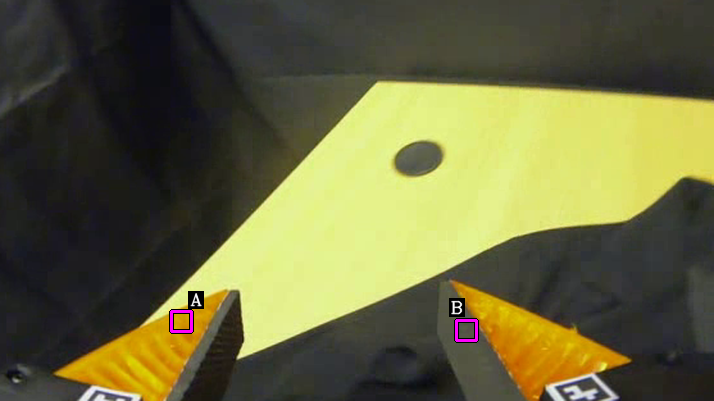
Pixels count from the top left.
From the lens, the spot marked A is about 5 inches away.
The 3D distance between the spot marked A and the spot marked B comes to 4 inches.
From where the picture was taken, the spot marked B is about 5 inches away.
